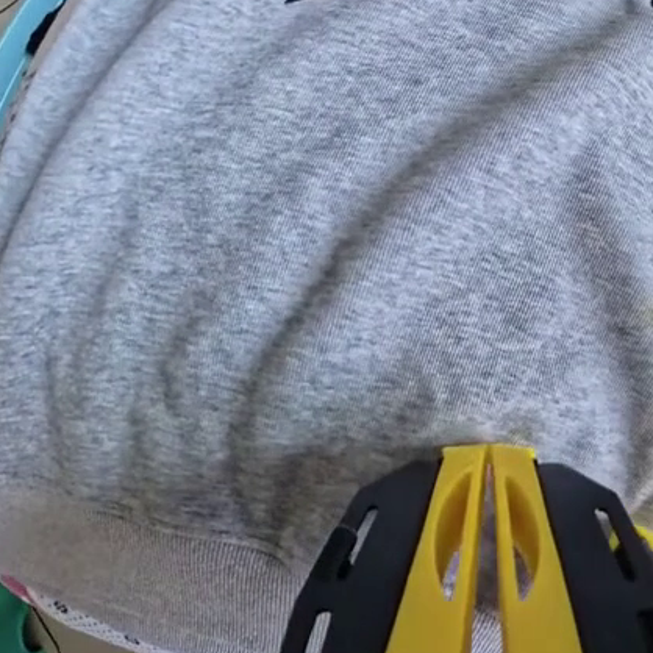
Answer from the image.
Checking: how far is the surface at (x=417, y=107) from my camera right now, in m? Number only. 0.167
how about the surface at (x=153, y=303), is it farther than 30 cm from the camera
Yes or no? No
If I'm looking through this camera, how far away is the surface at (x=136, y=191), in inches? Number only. 7.5
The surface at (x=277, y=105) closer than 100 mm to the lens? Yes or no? No
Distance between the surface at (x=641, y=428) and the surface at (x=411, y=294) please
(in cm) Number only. 10.5
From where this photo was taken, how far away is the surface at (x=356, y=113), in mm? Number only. 172
